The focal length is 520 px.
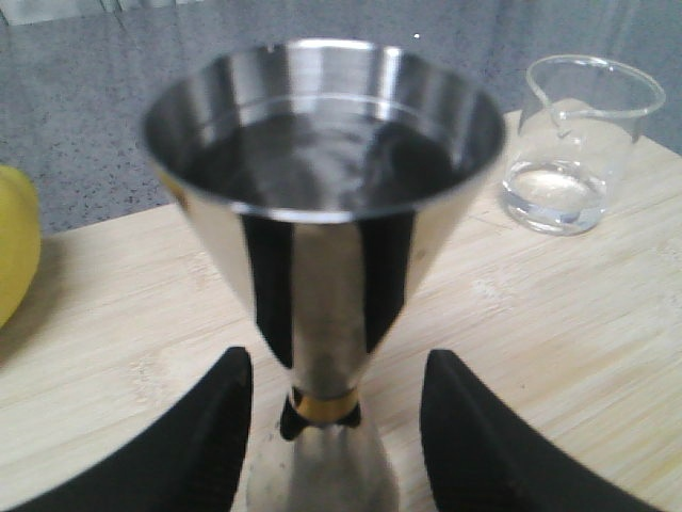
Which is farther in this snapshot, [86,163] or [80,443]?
[86,163]

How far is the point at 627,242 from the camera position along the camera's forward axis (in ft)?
0.728

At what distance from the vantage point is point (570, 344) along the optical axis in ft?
0.598

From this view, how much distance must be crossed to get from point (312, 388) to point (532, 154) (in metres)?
0.170

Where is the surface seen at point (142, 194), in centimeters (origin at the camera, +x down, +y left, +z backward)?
(-2.0, 10.2, -27.0)

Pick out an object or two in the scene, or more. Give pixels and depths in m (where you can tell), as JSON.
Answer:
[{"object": "jigger", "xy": [325, 256], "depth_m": 0.057}, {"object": "beaker", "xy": [581, 139]}]

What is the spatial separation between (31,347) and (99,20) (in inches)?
14.48

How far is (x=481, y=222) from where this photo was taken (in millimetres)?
231

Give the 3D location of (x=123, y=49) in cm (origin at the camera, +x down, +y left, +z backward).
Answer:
(-14.2, 16.8, -40.7)

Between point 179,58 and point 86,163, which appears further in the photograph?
point 179,58

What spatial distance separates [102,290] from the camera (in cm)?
19.6

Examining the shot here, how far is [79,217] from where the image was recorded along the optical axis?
0.839ft

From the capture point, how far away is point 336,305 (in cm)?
6.6

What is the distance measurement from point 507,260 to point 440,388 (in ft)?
0.377

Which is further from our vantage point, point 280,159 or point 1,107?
point 1,107

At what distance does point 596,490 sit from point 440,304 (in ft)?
0.421

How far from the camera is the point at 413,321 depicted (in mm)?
189

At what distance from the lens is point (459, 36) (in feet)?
1.452
